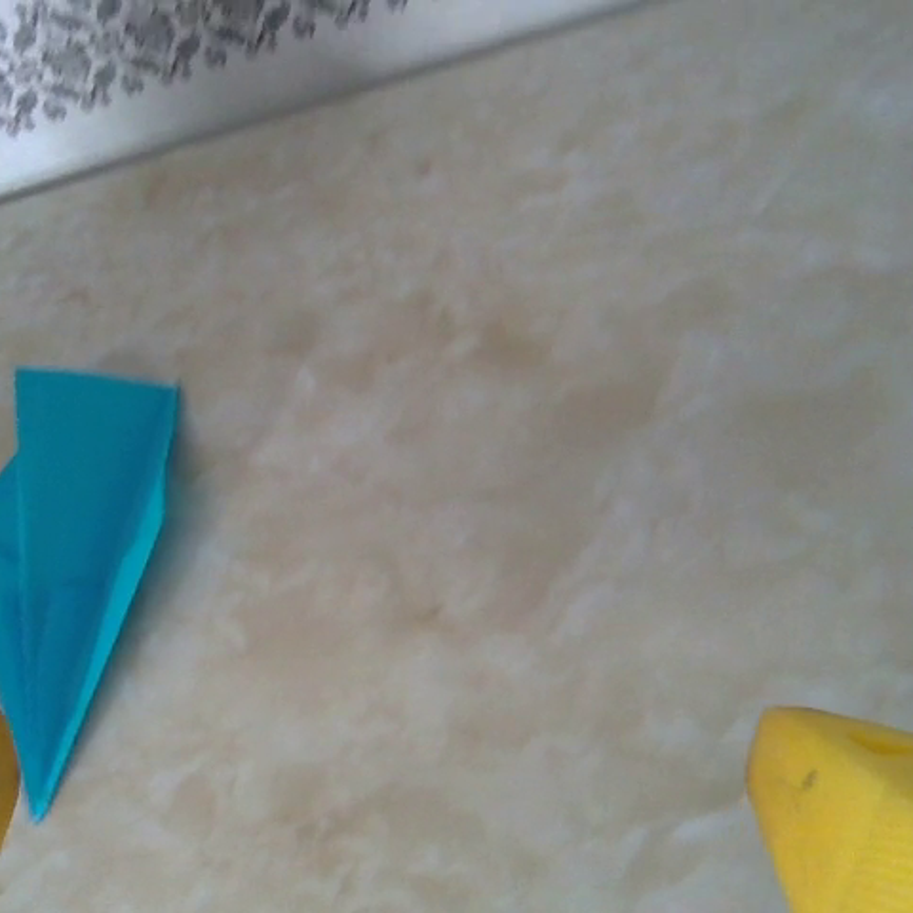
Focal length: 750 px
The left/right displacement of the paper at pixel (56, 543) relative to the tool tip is 14.3 cm left.
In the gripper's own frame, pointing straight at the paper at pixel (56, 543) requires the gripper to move down.
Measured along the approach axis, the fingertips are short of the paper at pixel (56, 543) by 21.5 cm.
